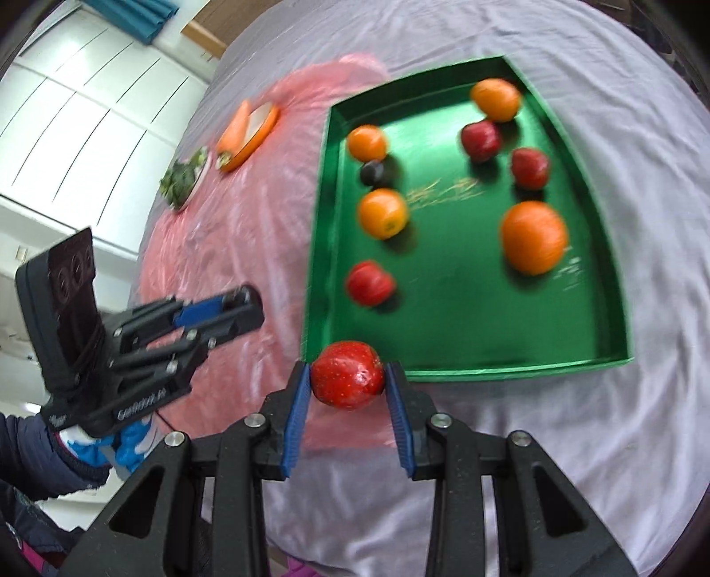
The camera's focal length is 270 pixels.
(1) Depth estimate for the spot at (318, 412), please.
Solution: 201 millimeters.
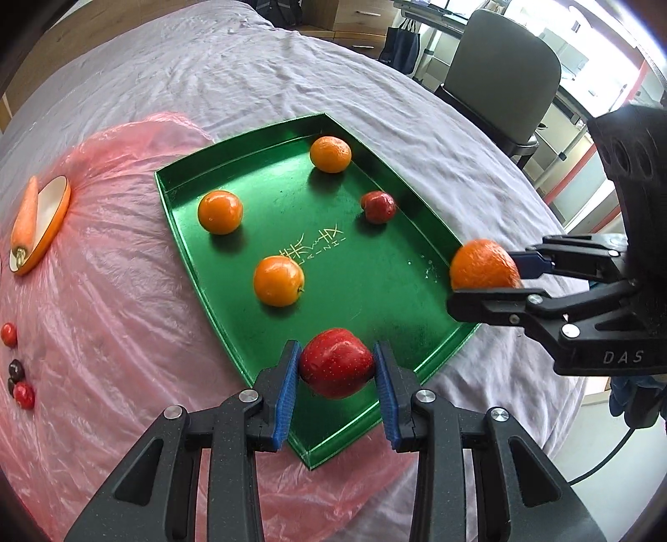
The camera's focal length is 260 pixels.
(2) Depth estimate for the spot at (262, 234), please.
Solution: 224 millimeters.
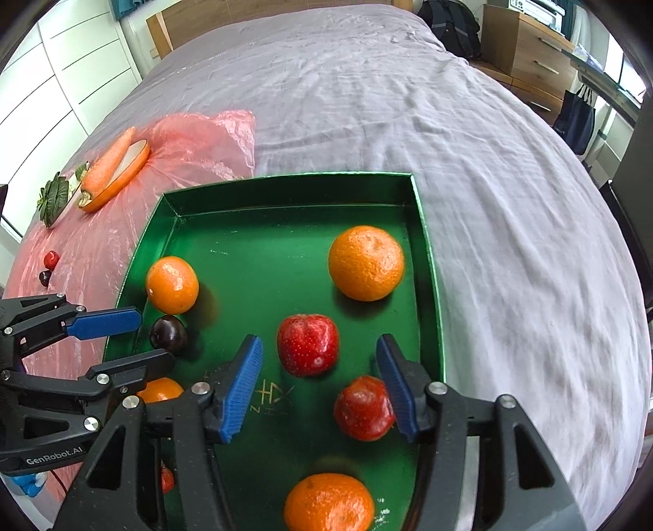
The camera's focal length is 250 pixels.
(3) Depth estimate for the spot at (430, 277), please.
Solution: 130 millimeters.
